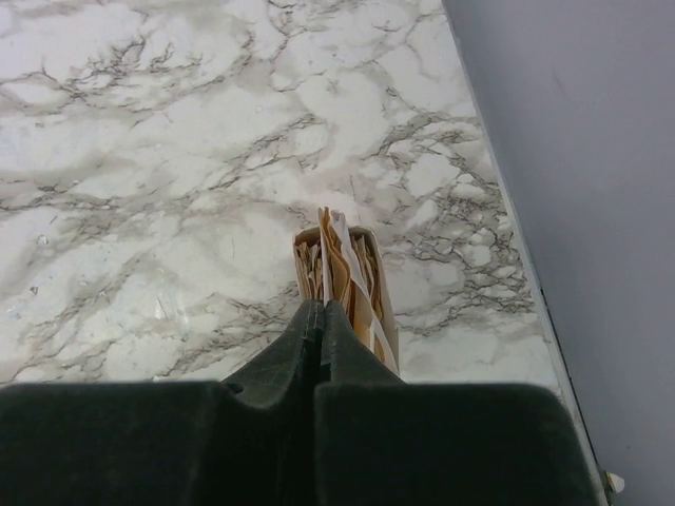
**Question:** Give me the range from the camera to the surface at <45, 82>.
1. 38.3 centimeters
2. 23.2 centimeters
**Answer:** 1

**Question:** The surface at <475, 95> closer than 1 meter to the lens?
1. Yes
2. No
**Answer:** 1

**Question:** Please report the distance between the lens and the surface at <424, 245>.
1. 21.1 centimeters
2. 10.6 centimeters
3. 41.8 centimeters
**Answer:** 3

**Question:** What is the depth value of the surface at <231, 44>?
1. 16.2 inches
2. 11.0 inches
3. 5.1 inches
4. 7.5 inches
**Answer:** 1

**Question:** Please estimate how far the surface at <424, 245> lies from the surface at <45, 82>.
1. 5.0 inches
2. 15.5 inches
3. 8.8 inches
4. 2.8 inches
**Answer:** 2

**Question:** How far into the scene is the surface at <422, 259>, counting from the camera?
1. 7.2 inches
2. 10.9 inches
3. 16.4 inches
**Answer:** 3

